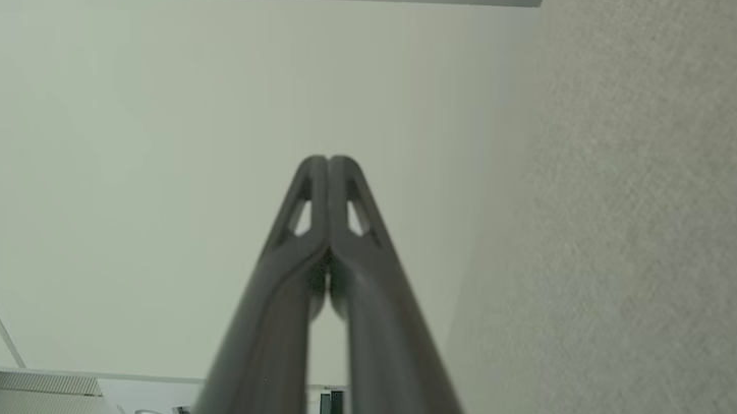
Point (206, 264) is at a depth of 100.9 cm.
The camera sees point (624, 360) at a depth of 25.1 cm.
Between point (375, 91) and point (52, 275), the lens is nearest to point (375, 91).
Of point (287, 109) and point (540, 332), the one with the larger depth is point (287, 109).
Point (531, 208) appears at a camera distance of 36.8 cm.
The Euclidean distance from point (375, 91) to point (624, 360) measures 56.3 cm.
A straight line from point (52, 275) to point (206, 264) would be 33.4 cm long.
